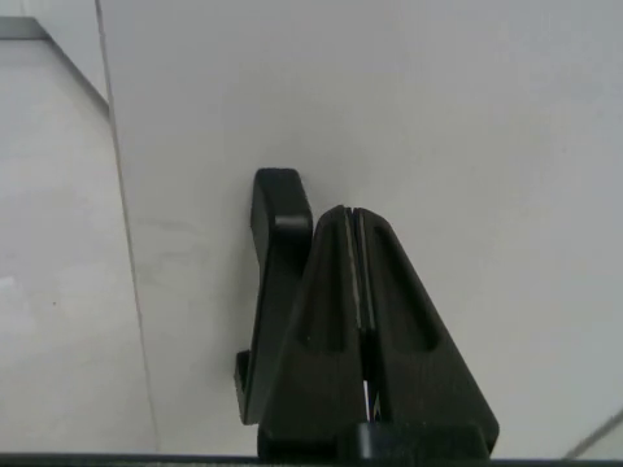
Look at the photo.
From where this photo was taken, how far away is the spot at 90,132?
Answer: 1.45 meters
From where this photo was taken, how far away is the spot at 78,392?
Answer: 0.73 meters
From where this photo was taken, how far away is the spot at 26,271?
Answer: 0.92 meters
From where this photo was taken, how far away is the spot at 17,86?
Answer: 1.62 meters
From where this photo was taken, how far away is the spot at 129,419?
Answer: 0.71 meters
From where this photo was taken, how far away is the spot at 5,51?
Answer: 1.74 meters
